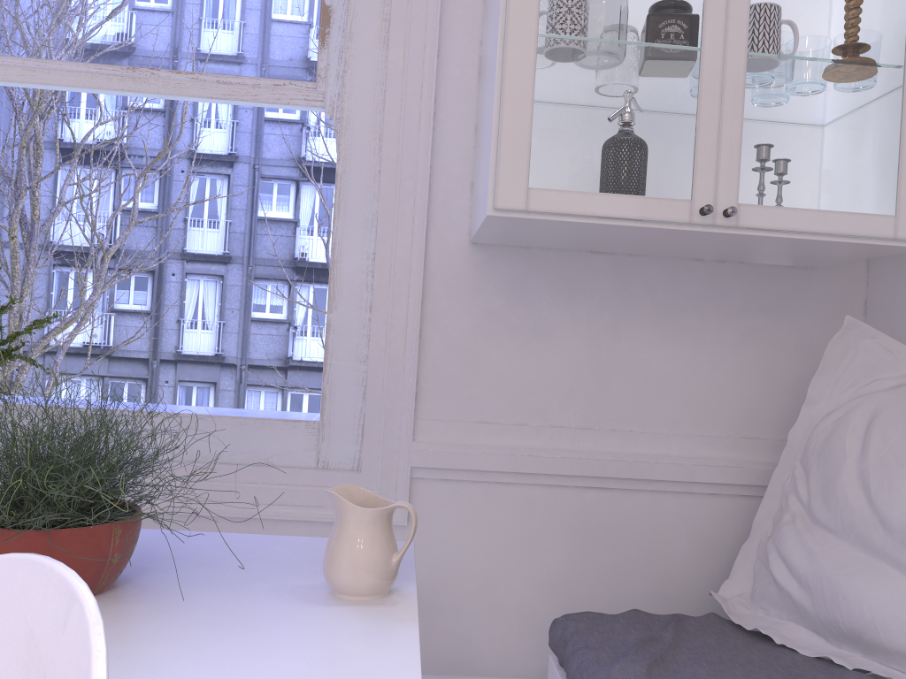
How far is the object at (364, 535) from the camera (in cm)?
118.6
